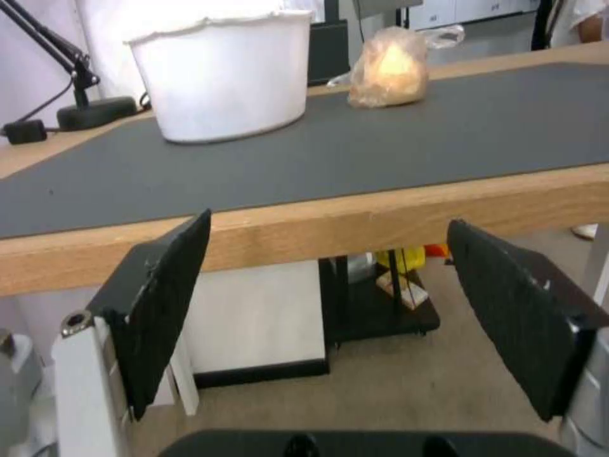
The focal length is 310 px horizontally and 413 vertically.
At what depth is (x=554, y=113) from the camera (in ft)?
0.984

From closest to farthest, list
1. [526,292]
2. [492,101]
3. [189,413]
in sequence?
[526,292]
[492,101]
[189,413]

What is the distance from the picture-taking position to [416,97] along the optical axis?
0.403 meters

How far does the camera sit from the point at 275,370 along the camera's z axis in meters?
1.136

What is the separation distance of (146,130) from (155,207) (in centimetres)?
31.6

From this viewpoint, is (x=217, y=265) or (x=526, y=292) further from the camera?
(x=217, y=265)

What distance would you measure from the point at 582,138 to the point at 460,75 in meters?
0.394

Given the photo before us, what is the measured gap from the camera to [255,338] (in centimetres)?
110.8

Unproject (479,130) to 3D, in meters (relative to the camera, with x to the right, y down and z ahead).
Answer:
(0.165, -0.069, 0.288)

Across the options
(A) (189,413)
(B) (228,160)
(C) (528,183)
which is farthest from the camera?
(A) (189,413)

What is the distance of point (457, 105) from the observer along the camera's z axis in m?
0.379

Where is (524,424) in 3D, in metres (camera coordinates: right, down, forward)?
(0.655, 0.435, 0.905)

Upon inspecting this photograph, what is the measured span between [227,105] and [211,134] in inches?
1.23

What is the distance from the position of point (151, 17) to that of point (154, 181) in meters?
0.646

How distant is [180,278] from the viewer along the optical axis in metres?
0.106

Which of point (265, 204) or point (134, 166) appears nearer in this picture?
point (265, 204)

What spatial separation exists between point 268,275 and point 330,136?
745 mm

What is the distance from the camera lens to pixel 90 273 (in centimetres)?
20.5

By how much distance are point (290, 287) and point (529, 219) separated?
0.892 m

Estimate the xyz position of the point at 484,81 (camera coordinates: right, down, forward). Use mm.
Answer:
(285, -175, 486)

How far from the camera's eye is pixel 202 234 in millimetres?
125

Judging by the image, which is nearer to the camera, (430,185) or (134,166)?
(430,185)

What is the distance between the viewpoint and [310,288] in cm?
105.0
